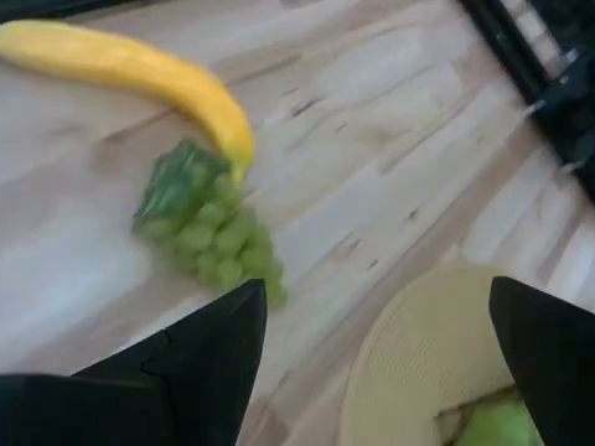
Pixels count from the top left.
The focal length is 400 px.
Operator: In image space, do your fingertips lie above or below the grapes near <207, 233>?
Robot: below
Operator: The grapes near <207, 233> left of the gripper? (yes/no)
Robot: yes
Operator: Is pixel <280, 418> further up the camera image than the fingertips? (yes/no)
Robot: no
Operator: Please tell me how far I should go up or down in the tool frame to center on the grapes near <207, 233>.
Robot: down by 4.3 centimetres
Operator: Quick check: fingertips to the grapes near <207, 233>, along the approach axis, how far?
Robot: 16.1 centimetres
